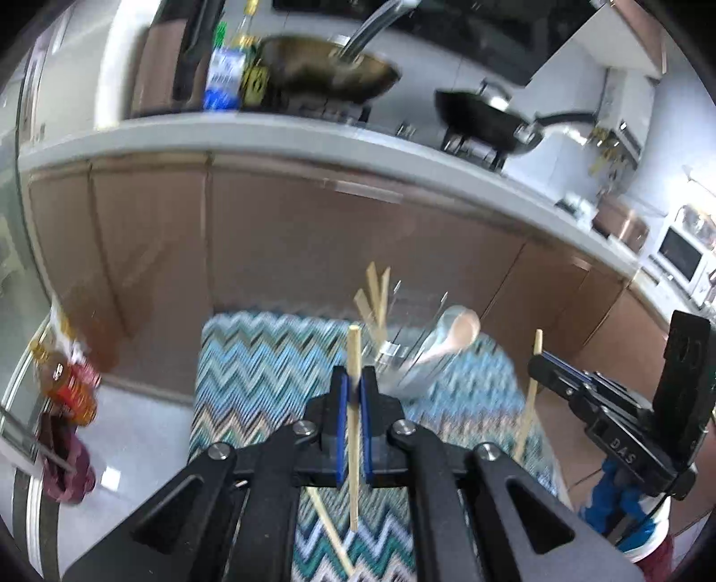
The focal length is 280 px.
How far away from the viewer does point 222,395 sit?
34.3 centimetres

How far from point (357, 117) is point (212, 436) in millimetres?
706

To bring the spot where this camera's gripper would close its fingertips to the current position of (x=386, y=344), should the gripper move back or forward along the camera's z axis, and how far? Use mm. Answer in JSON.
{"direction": "forward", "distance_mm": 250}

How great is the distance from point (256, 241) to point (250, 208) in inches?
2.23

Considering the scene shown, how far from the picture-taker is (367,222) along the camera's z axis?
412 millimetres

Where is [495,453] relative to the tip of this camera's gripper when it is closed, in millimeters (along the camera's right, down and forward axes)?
(41, 9, -68)

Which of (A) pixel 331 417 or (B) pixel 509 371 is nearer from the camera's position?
(A) pixel 331 417

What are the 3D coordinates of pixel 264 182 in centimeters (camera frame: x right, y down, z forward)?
(-12.8, -16.9, 35.2)

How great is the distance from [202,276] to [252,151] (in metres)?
0.24

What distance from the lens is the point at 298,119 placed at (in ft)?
1.01

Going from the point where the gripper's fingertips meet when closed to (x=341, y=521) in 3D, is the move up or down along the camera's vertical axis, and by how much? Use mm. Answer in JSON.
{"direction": "down", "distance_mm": 237}

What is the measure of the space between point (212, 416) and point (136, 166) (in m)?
0.40

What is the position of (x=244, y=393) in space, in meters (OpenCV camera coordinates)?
(-0.162, 0.135, 0.365)

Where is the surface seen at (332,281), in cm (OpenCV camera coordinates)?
(-3.8, -3.5, 48.0)

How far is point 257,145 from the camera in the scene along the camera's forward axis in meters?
0.31

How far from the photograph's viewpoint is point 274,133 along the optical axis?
0.995ft

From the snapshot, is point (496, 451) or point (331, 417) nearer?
point (496, 451)

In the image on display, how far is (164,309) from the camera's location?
18.77 inches

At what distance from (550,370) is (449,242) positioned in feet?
1.09

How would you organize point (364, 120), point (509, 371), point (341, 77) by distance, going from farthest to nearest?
point (364, 120) > point (509, 371) > point (341, 77)

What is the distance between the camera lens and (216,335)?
0.42m

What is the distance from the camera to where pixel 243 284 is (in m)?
0.46

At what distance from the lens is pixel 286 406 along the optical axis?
0.37 metres

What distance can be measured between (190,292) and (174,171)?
0.23 m

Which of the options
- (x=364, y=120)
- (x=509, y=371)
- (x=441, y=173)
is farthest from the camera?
(x=364, y=120)

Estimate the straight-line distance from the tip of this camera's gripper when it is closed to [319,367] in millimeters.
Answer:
324

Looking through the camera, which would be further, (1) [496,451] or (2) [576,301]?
(2) [576,301]
